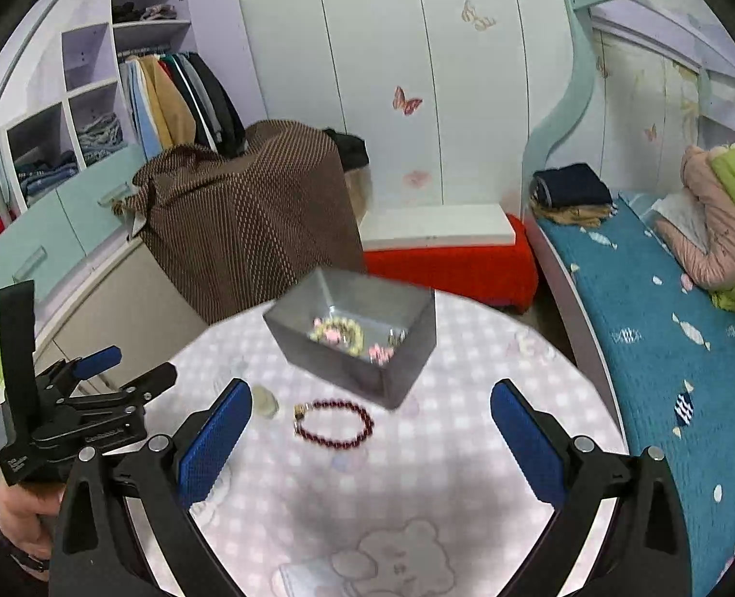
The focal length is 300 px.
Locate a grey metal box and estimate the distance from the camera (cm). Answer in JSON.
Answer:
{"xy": [366, 344], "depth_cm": 31.5}

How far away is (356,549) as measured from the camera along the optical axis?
6.29 inches

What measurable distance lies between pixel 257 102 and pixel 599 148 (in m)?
1.54

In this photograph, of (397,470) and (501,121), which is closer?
(397,470)

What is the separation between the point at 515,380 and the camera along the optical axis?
24.4cm

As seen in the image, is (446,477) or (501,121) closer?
(446,477)

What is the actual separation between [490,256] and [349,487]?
1003 mm

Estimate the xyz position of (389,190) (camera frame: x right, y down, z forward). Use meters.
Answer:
(0.101, -0.493, 1.298)

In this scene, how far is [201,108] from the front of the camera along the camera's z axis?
2.804 ft

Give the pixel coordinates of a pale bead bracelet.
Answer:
(340, 332)

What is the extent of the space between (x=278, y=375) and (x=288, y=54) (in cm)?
130.0

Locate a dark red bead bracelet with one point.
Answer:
(335, 426)

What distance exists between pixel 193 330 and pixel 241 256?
0.44m

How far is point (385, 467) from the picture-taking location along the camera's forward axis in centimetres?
21.0

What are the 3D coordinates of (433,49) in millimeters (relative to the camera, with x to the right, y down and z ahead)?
(255, -980, 843)

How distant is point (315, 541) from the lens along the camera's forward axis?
167 mm

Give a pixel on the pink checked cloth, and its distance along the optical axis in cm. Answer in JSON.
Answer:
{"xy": [467, 443], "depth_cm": 21.2}

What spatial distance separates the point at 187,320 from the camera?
0.90 m

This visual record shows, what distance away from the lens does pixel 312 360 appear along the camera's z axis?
27.3 cm

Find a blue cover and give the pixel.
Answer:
(660, 332)

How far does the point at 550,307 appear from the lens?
117.9 centimetres

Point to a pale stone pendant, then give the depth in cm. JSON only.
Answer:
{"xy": [266, 402], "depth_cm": 27.1}

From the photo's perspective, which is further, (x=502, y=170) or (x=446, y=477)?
(x=502, y=170)
